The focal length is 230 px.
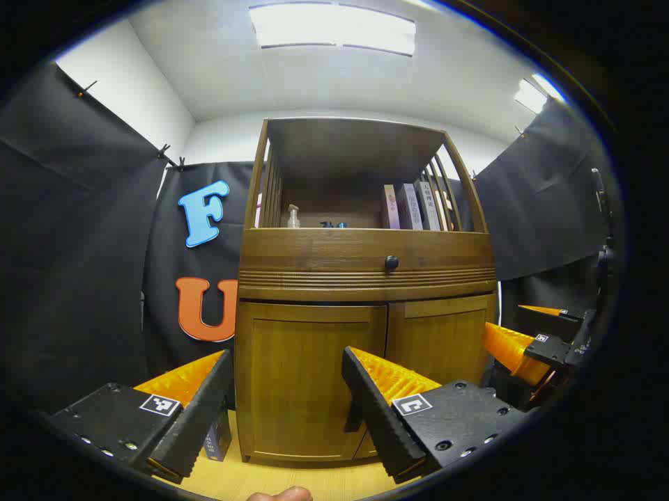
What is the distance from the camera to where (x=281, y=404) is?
286mm

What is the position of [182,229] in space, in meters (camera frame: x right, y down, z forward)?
(-0.570, -0.096, 0.702)

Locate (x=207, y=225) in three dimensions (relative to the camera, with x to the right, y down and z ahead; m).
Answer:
(-0.471, -0.109, 0.732)

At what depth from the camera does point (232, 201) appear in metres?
0.764

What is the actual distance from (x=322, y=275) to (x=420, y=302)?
0.169 meters

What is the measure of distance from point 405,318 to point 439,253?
0.137 meters

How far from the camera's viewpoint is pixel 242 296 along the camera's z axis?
12.66 inches

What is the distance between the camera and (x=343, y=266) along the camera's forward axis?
34.5cm

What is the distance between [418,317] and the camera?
13.12 inches

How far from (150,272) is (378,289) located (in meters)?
0.839

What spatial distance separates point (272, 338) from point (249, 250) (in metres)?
0.164

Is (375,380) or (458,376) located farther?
(458,376)

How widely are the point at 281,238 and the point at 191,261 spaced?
562mm

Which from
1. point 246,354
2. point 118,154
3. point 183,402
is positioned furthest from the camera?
point 118,154

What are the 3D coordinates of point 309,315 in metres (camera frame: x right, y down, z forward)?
(-0.035, 0.113, 0.326)

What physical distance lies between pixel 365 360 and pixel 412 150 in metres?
0.630

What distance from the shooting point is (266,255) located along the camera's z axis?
1.117 ft

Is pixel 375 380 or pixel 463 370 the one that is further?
pixel 463 370

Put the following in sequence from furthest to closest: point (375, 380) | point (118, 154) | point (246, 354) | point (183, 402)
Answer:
point (118, 154) > point (246, 354) > point (375, 380) > point (183, 402)

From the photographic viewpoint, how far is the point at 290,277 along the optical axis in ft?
1.098

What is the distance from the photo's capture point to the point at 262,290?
0.326 metres

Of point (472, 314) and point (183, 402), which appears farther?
point (472, 314)

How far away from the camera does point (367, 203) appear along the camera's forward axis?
71.7 cm
